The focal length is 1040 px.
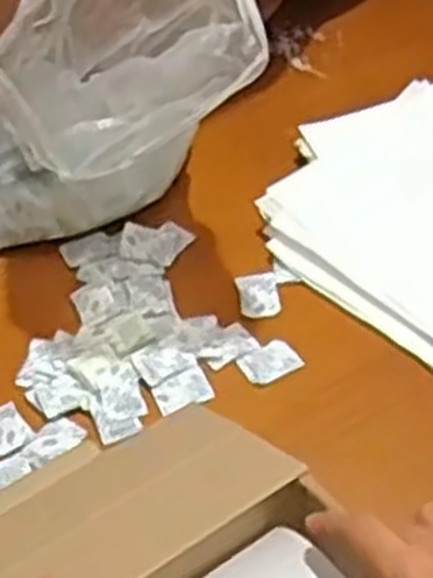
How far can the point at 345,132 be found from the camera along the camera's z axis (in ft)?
2.873

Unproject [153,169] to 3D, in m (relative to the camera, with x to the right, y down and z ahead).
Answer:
(-0.049, -0.091, 0.813)

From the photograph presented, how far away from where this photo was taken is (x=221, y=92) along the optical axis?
2.101 feet

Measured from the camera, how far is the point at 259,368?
2.422 feet

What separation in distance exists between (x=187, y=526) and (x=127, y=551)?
34mm

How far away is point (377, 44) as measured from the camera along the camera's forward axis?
0.978 m

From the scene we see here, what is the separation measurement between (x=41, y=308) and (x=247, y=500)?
0.292 meters

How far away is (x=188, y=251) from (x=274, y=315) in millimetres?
94

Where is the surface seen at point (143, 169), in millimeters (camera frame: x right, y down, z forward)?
(-56, -90, 807)

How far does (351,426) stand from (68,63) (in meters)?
0.332

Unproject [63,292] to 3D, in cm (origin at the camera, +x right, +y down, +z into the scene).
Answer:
(-11.6, 0.3, 79.2)

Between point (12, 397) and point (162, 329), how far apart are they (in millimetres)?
116

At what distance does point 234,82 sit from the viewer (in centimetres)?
63.3

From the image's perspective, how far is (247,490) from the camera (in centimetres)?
56.0

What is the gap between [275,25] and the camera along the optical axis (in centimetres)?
103.0

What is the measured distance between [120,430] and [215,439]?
4.61 inches

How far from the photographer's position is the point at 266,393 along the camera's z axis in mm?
731

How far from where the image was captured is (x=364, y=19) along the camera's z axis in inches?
39.51
